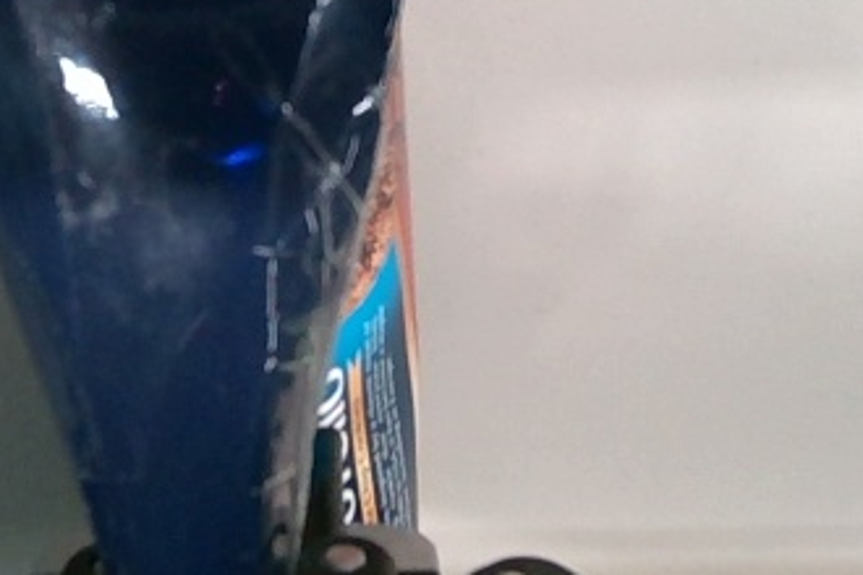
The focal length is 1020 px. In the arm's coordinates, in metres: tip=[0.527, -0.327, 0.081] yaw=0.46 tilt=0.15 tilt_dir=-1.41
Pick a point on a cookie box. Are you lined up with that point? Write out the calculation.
Cookie box: at (184, 288)
Spot straight below the gripper: (278, 264)
Gap right in the picture ≈ 0.005 m (as if seen from straight overhead; perspective puts the point's pixel left of the landing spot)
Gap up in the picture ≈ 0.064 m (as if seen from straight overhead; perspective puts the point's pixel below the landing spot)
Picture right, in the arm's axes = (cos(yaw), sin(yaw)) = (cos(0.46), sin(0.46)) = (0.896, 0.444)
Picture up, in the arm's axes = (-sin(yaw), cos(yaw)) = (-0.444, 0.896)
Move = gap right × picture right + gap up × picture up = 0.005 × (0.896, 0.444) + 0.064 × (-0.444, 0.896) = (-0.024, 0.060) m
Goal = tip + move = (0.527, -0.327) + (-0.024, 0.060) = (0.503, -0.267) m
Distance to move = √((-0.024)² + 0.060²) = 0.065 m
Lined up (within 0.02 m)? 0.065 ≥ 0.02, so no
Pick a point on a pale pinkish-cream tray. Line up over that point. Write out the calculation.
Pale pinkish-cream tray: at (780, 22)
Spot straight below the gripper: (278, 264)
Gap right in the picture ≈ 0.108 m
Gap up in the picture ≈ 0.057 m
Picture right, in the arm's axes = (cos(yaw), sin(yaw)) = (cos(0.46), sin(0.46)) = (0.896, 0.444)
Picture up, in the arm's axes = (-sin(yaw), cos(yaw)) = (-0.444, 0.896)
Move = gap right × picture right + gap up × picture up = 0.108 × (0.896, 0.444) + 0.057 × (-0.444, 0.896) = (0.071, 0.099) m
Goal = tip + move = (0.527, -0.327) + (0.071, 0.099) = (0.598, -0.228) m
Distance to move = √(0.071² + 0.099²) = 0.122 m
Already lined up (within 0.02 m)? 0.122 ≥ 0.02, so no
